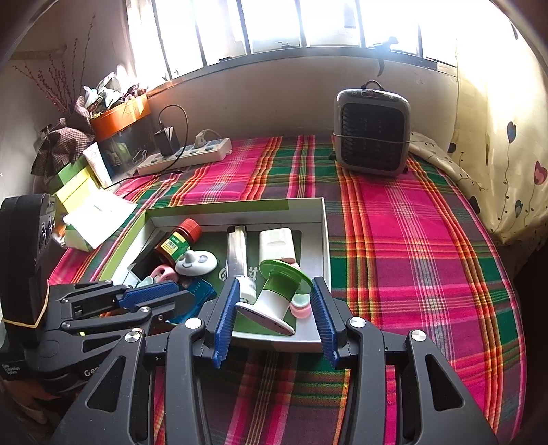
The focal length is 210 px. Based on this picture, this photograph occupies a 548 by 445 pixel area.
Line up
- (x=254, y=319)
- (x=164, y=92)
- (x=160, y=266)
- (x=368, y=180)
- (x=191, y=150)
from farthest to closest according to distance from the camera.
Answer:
(x=164, y=92) > (x=191, y=150) > (x=368, y=180) > (x=160, y=266) > (x=254, y=319)

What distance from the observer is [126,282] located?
0.690ft

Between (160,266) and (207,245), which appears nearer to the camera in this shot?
(160,266)

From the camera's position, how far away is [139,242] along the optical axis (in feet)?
0.812

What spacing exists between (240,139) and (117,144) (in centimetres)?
39.8

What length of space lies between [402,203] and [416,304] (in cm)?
15.1

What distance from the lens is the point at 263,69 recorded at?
0.407 metres

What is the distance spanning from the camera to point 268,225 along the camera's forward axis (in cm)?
24.4

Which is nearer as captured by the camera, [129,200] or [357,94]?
[357,94]

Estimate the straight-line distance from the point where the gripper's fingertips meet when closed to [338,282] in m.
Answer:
0.081

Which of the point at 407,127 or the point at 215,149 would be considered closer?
the point at 407,127

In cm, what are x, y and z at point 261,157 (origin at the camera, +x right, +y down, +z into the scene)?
(-2.2, -14.1, 39.7)

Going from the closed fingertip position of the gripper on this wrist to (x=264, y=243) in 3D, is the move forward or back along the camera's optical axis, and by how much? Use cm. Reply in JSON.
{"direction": "forward", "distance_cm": 7.1}

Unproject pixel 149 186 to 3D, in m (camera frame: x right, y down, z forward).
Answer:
(-0.276, -0.096, 0.406)

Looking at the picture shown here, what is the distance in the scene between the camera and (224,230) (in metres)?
0.252

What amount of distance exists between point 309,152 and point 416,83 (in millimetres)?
324

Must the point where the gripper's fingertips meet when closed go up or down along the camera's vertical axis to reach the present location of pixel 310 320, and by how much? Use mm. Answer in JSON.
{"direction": "down", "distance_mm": 38}

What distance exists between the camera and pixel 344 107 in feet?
0.819

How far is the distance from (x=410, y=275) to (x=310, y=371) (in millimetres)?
130

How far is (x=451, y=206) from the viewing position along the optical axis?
227mm

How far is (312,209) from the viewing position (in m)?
0.225

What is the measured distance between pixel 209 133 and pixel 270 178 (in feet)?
0.872

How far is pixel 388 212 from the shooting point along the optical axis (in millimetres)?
238

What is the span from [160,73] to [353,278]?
2.518 ft

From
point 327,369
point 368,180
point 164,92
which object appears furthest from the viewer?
point 164,92

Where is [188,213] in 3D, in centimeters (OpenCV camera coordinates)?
(-10.7, -2.1, 25.4)

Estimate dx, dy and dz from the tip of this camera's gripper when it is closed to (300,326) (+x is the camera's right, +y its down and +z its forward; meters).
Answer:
(0.022, 0.042, 0.028)
